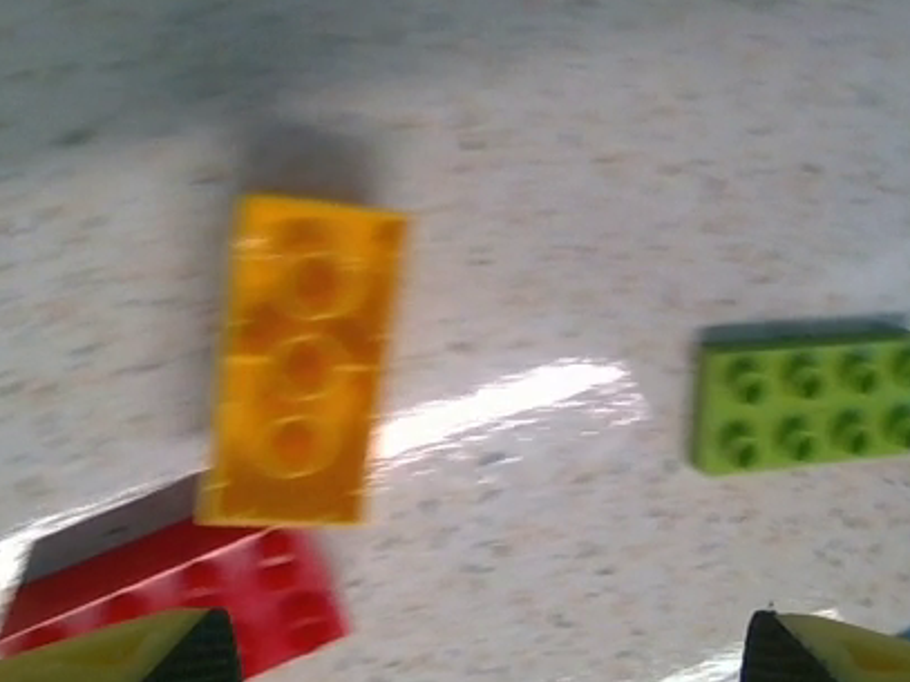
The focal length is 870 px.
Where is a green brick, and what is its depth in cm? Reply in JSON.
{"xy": [810, 396], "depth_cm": 20.9}
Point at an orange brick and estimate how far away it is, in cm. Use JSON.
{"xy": [300, 361], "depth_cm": 16.4}
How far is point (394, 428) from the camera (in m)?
0.196
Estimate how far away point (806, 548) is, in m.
0.239
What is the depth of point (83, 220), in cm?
16.6
